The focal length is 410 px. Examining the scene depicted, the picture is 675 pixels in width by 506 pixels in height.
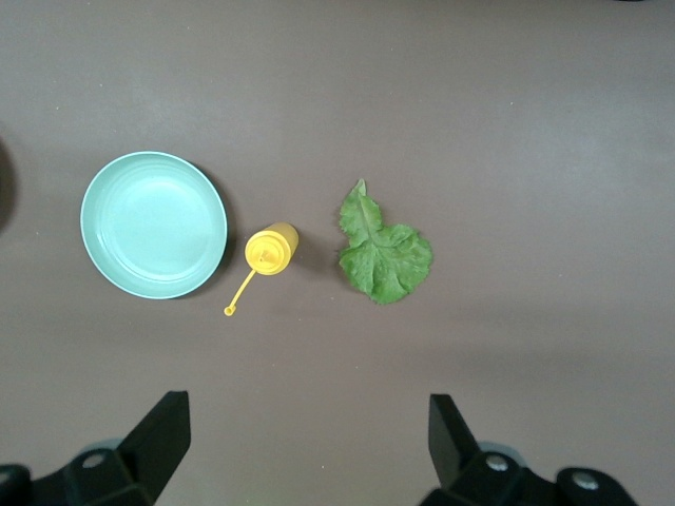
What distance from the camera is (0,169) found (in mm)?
563

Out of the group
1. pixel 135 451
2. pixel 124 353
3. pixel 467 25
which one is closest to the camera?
pixel 135 451

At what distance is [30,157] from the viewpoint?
0.56 meters

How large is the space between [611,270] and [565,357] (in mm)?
139

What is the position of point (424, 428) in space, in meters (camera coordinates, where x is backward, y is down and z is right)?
(-0.611, 0.262, 0.127)

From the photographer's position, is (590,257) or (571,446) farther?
(571,446)

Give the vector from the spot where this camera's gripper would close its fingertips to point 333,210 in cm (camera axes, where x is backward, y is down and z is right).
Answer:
(-39.7, -12.1, 0.2)

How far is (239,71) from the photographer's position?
1.749 ft

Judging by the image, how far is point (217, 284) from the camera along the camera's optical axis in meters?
0.58

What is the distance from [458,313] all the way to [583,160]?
26.5 centimetres

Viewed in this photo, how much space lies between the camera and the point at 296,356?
0.60m

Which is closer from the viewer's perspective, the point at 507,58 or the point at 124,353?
the point at 507,58

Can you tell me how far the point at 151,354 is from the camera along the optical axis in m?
0.60

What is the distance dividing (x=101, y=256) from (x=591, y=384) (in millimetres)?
722

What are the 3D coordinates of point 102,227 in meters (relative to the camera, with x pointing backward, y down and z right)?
(-0.558, -0.038, -0.327)

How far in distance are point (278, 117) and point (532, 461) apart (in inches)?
24.64

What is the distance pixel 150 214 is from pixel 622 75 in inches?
25.71

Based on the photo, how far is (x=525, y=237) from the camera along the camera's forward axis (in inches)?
22.05

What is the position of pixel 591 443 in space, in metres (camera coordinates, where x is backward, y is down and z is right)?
(-0.608, 0.284, 0.378)

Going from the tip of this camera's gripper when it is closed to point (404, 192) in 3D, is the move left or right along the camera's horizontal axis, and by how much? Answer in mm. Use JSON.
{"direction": "right", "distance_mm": 98}

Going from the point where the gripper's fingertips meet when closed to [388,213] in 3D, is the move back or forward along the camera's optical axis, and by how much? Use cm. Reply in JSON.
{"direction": "forward", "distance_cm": 39.6}

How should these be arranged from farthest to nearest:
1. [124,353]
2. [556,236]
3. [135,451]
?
[124,353]
[556,236]
[135,451]

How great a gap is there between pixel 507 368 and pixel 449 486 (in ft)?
1.82

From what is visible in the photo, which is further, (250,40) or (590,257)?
(590,257)

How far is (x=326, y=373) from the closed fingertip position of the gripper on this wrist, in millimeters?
452

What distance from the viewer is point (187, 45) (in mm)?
530

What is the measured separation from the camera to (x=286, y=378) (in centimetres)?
60.3
